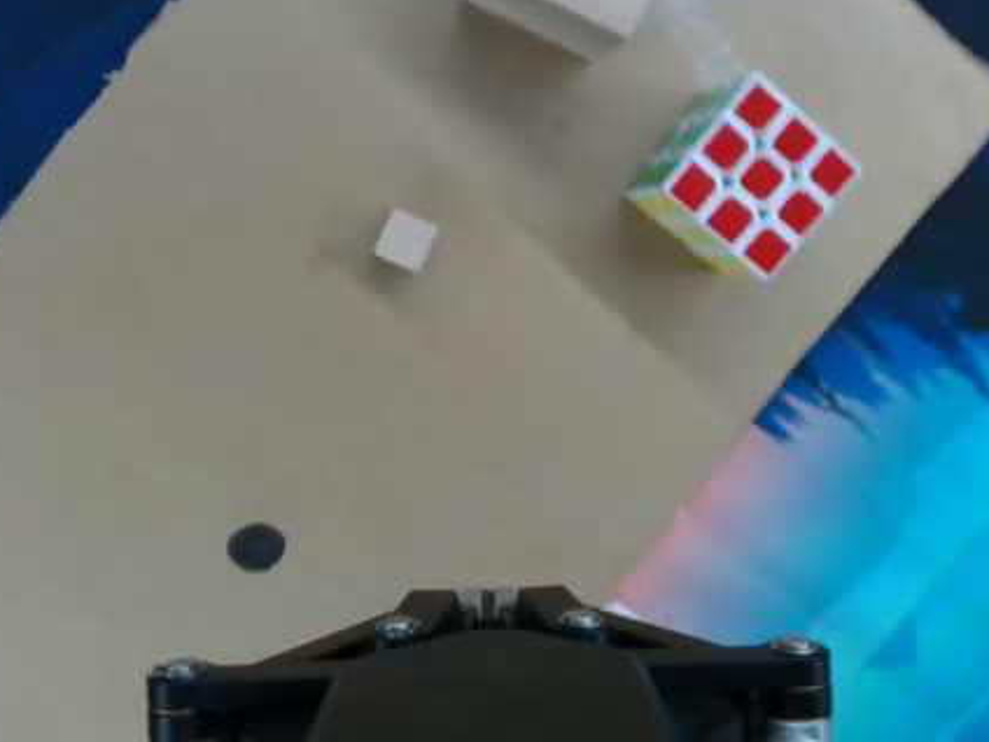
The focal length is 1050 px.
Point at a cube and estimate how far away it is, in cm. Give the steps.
Pixel: (749, 173)
Edges: (678, 124), (811, 235)
Size in pixels = √((811 − 678)² + (235 − 124)²) = 173 px
Real size ≈ 6.8 cm
Distance from the camera = focal length × real size ÷ size in pixels = 1050 × 6.8 ÷ 173 = 41.3 cm
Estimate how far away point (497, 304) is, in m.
0.44
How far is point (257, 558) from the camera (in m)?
0.44
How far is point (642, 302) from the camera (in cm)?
44.4
